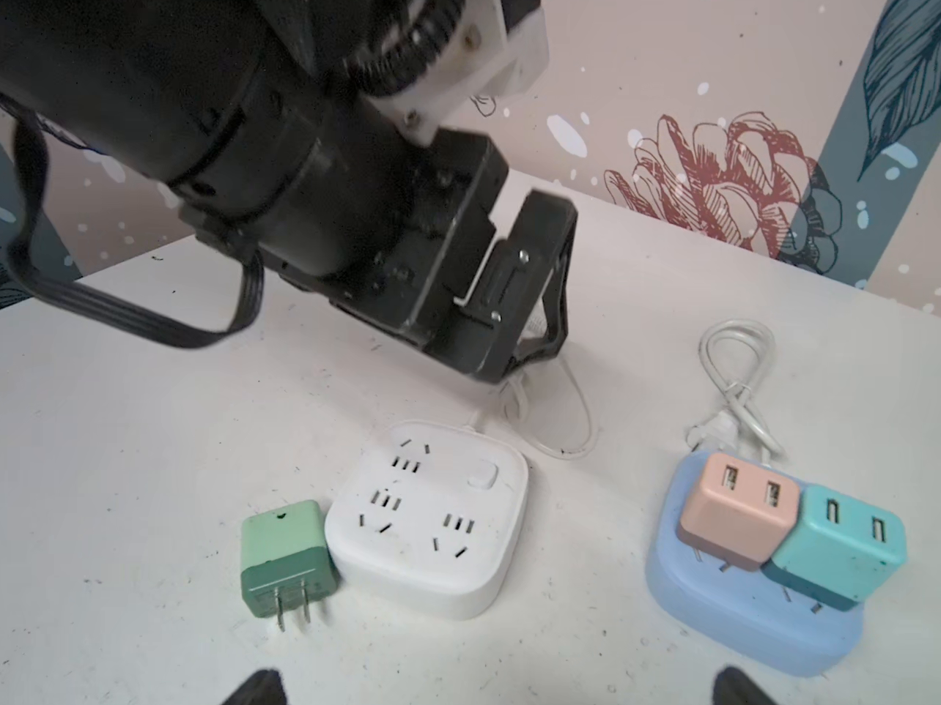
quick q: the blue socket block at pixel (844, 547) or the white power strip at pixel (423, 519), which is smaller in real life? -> the blue socket block
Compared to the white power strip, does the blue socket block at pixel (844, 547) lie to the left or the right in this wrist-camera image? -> right
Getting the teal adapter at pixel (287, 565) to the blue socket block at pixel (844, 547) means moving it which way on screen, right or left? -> right
